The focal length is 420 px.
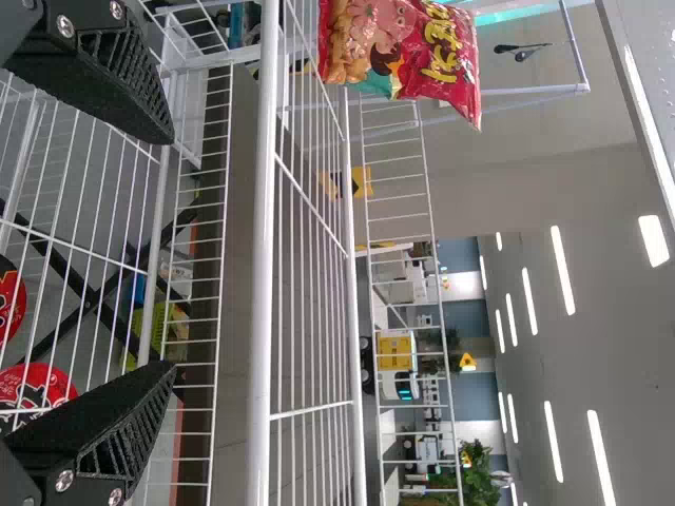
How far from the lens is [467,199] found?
71.00 inches

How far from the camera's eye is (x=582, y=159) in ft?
5.030

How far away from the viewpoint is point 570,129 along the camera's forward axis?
1.504 metres

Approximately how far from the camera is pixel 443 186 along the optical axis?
5.523ft

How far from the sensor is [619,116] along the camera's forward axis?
4.830ft

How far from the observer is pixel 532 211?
192.6 cm

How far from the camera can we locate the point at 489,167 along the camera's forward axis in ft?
5.107

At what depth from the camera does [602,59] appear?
156.2cm
